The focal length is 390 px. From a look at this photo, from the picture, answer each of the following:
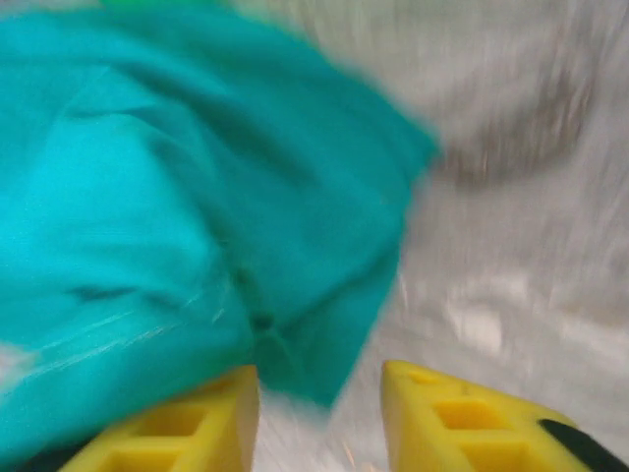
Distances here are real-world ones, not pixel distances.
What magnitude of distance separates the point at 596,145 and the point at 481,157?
0.066 m

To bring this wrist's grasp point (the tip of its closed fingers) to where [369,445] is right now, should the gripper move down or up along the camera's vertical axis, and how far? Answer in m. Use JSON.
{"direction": "down", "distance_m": 0.085}

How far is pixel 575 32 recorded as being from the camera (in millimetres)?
247

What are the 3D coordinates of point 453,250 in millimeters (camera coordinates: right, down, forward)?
(84, 8, 233)

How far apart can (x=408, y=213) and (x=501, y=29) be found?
0.144 m

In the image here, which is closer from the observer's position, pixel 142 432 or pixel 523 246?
pixel 142 432

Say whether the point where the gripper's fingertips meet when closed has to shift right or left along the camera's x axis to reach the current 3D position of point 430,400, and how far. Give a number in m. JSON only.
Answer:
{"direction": "right", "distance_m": 0.020}

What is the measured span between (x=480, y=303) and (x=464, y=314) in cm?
1.1

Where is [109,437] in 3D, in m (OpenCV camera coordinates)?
(-0.033, 0.032, 0.061)

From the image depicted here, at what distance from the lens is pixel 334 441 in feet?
0.732

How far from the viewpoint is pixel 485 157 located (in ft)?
0.791

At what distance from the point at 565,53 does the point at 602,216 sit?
11.0 centimetres

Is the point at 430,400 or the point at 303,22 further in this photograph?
the point at 303,22

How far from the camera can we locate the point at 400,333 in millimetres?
229

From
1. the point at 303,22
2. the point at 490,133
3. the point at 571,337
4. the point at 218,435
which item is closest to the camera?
the point at 218,435

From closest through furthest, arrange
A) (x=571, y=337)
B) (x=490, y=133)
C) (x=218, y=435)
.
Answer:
(x=218, y=435) < (x=571, y=337) < (x=490, y=133)

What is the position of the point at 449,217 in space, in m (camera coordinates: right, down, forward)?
(0.083, -0.012, 0.238)

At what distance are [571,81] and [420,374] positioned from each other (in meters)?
0.246

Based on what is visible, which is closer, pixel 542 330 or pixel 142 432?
pixel 142 432

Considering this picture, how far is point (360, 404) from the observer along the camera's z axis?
224mm

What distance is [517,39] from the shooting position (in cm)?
25.4

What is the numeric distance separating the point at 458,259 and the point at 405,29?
169mm

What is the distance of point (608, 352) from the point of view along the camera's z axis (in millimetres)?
204

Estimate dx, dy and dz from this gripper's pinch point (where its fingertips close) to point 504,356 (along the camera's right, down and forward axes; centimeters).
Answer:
(10.5, 3.2, 12.1)

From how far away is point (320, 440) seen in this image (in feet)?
0.737

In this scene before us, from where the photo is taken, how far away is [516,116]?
24.3cm

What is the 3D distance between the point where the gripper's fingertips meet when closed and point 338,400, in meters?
0.148
